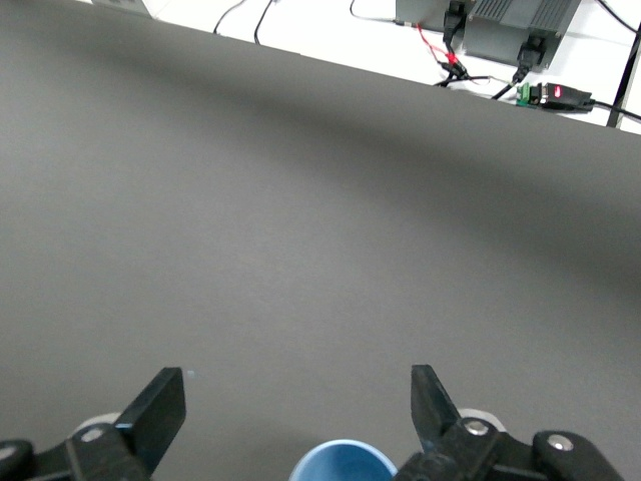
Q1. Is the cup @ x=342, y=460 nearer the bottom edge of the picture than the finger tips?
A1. yes

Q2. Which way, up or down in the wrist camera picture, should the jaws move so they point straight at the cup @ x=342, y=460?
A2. down

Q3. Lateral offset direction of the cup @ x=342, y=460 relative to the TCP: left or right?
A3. right

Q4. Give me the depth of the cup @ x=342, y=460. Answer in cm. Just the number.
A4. 24

